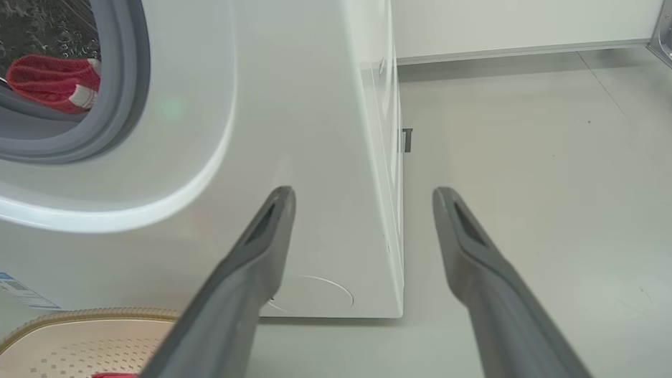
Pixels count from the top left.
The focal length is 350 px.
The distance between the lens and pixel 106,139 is 274 mm.
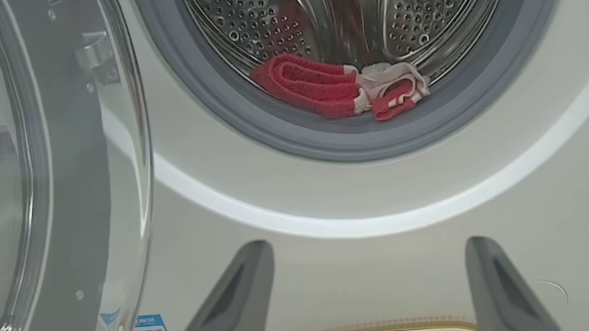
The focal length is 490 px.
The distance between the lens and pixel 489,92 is 383 mm.
